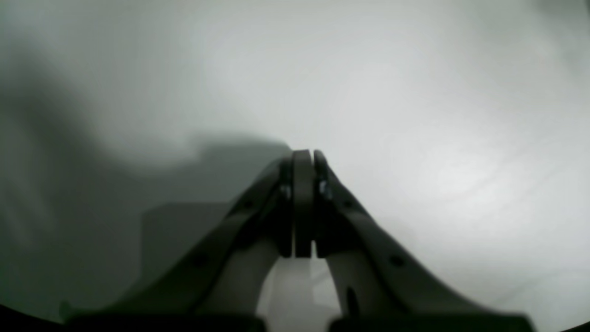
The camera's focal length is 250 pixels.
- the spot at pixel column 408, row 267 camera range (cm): 6.1
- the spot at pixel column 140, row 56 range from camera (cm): 13.6
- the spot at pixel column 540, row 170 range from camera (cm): 13.2
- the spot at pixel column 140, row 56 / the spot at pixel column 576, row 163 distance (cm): 24.2
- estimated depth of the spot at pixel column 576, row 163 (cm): 13.1
